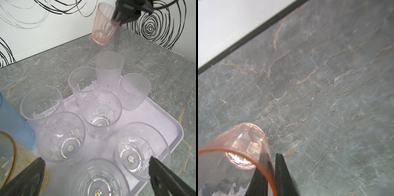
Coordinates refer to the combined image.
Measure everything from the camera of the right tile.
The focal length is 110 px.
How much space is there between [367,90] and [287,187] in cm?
21.1

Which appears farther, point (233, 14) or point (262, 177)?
point (233, 14)

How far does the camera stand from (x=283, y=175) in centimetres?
6.9

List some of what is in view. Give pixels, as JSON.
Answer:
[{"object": "pink glass", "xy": [222, 161]}]

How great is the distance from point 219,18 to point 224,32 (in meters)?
0.035

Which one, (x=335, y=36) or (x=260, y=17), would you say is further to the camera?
(x=260, y=17)

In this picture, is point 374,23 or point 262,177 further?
point 374,23

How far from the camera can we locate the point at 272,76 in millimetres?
247

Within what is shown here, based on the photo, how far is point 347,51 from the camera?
236mm

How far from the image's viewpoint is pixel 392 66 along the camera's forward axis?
22.4cm

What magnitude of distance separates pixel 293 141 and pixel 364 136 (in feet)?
0.386

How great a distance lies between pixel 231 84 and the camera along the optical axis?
10.15 inches

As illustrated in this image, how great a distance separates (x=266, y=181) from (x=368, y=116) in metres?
0.201

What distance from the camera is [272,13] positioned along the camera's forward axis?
28.0 centimetres

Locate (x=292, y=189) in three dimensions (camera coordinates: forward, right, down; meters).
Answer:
(0.060, -0.003, 0.046)

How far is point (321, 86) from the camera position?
0.762ft

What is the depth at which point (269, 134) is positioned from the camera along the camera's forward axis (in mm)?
229

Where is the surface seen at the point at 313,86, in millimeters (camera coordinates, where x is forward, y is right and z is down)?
(234, 32, -21)
